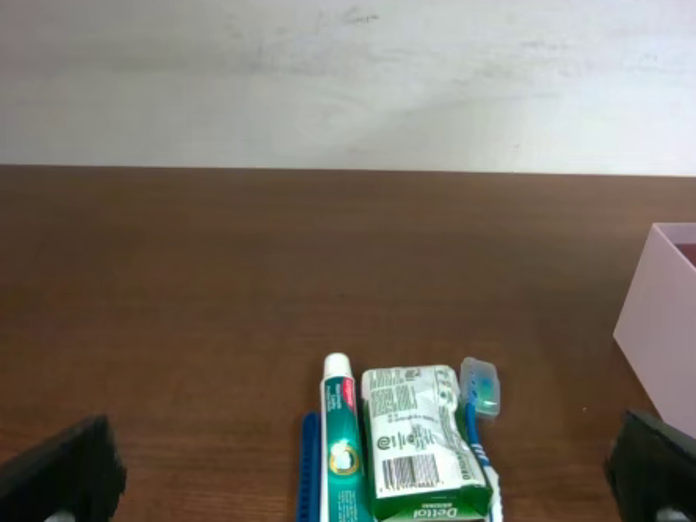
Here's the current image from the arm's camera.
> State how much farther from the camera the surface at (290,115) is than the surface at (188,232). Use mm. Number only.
92
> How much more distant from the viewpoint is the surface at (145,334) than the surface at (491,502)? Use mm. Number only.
137
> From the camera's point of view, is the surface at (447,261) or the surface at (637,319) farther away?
surface at (447,261)
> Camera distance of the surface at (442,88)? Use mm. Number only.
565
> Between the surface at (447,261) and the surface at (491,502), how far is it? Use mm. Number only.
243
